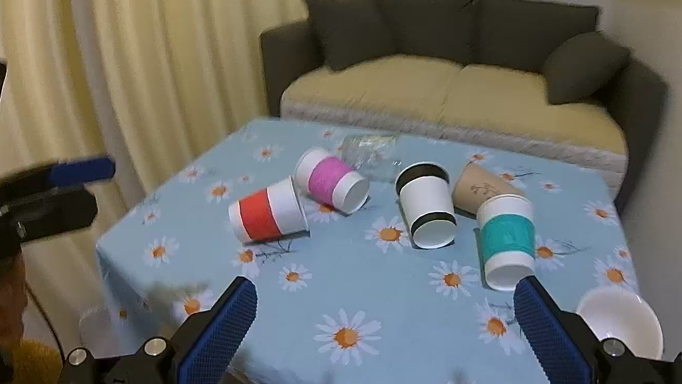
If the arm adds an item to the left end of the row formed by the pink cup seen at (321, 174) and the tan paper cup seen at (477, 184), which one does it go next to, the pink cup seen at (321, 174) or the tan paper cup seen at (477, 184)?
The pink cup

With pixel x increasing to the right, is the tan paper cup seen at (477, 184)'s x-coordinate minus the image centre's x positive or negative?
Positive

